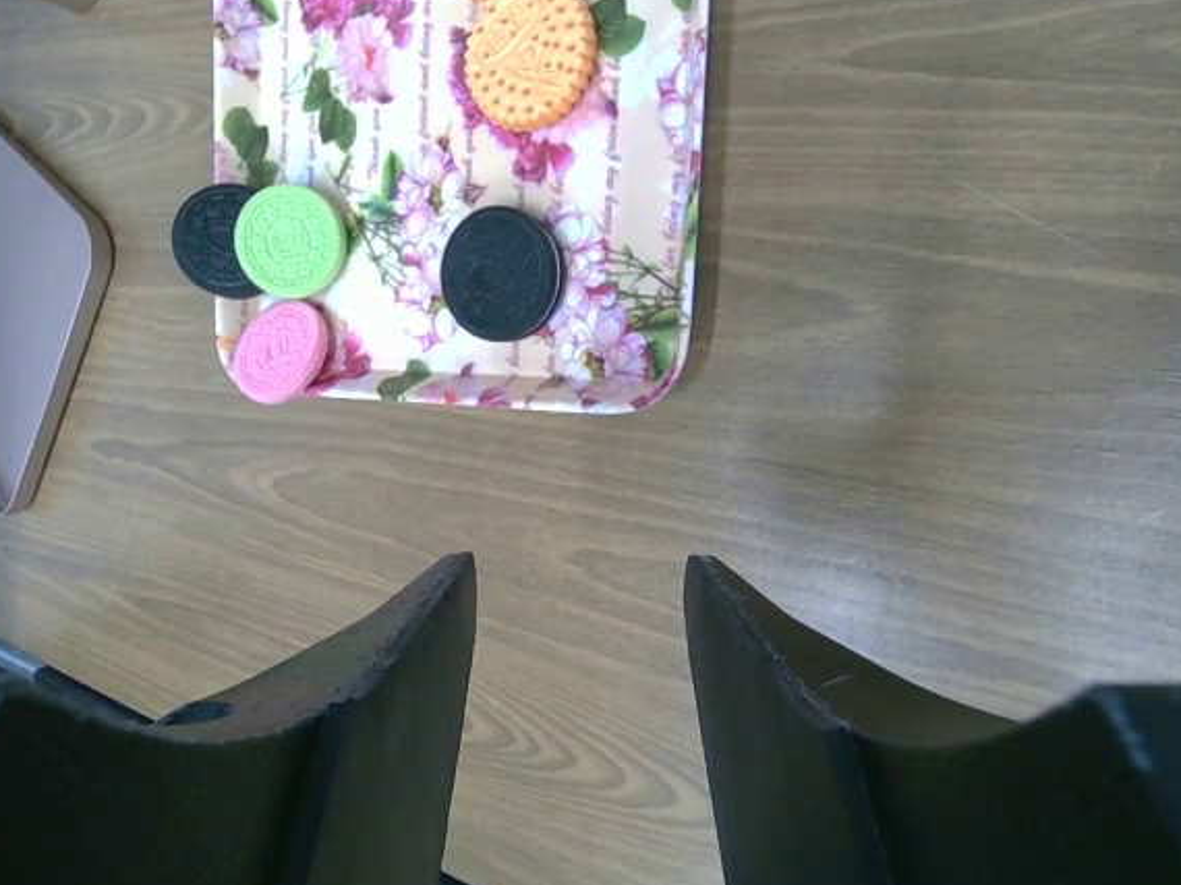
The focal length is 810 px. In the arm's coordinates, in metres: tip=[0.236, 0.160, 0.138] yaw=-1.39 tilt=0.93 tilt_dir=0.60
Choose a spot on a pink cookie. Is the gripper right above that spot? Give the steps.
Pink cookie: at (284, 343)
Where the gripper would land: (766, 486)
Gap right in the image ~ -0.190 m
Gap up in the image ~ 0.051 m
Image right, in the arm's axes = (cos(yaw), sin(yaw)) = (cos(-1.39), sin(-1.39)) = (0.180, -0.984)
Image up, in the arm's axes = (-sin(yaw), cos(yaw)) = (0.984, 0.180)
Move = gap right * image right + gap up * image up = -0.190 * (0.180, -0.984) + 0.051 * (0.984, 0.180) = (0.016, 0.196) m
New position = tip + move = (0.236, 0.160) + (0.016, 0.196) = (0.252, 0.356) m
Distance to move = sqrt(0.016**2 + 0.196**2) = 0.197 m
Lined up (within 0.02 m)? 0.197 >= 0.02, so no
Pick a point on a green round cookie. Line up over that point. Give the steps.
Green round cookie: at (289, 229)
Where the gripper would land: (766, 486)
Gap right in the image ~ -0.183 m
Gap up in the image ~ 0.095 m
Image right, in the arm's axes = (cos(yaw), sin(yaw)) = (cos(-1.39), sin(-1.39)) = (0.180, -0.984)
Image up, in the arm's axes = (-sin(yaw), cos(yaw)) = (0.984, 0.180)
Move = gap right * image right + gap up * image up = -0.183 * (0.180, -0.984) + 0.095 * (0.984, 0.180) = (0.061, 0.197) m
New position = tip + move = (0.236, 0.160) + (0.061, 0.197) = (0.297, 0.357) m
Distance to move = sqrt(0.061**2 + 0.197**2) = 0.206 m
Already lined up (within 0.02 m)? 0.206 >= 0.02, so no
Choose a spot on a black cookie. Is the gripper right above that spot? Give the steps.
Black cookie: at (504, 274)
Where the gripper would land: (766, 486)
Gap right in the image ~ -0.086 m
Gap up in the image ~ 0.071 m
Image right, in the arm's axes = (cos(yaw), sin(yaw)) = (cos(-1.39), sin(-1.39)) = (0.180, -0.984)
Image up, in the arm's axes = (-sin(yaw), cos(yaw)) = (0.984, 0.180)
Move = gap right * image right + gap up * image up = -0.086 * (0.180, -0.984) + 0.071 * (0.984, 0.180) = (0.054, 0.097) m
New position = tip + move = (0.236, 0.160) + (0.054, 0.097) = (0.290, 0.257) m
Distance to move = sqrt(0.054**2 + 0.097**2) = 0.111 m
Lined up (within 0.02 m)? 0.111 >= 0.02, so no
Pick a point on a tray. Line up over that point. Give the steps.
Tray: at (338, 98)
Where the gripper would land: (766, 486)
Gap right in the image ~ -0.169 m
Gap up in the image ~ 0.147 m
Image right, in the arm's axes = (cos(yaw), sin(yaw)) = (cos(-1.39), sin(-1.39)) = (0.180, -0.984)
Image up, in the arm's axes = (-sin(yaw), cos(yaw)) = (0.984, 0.180)
Move = gap right * image right + gap up * image up = -0.169 * (0.180, -0.984) + 0.147 * (0.984, 0.180) = (0.114, 0.193) m
New position = tip + move = (0.236, 0.160) + (0.114, 0.193) = (0.350, 0.353) m
Distance to move = sqrt(0.114**2 + 0.193**2) = 0.224 m
Already lined up (within 0.02 m)? 0.224 >= 0.02, so no
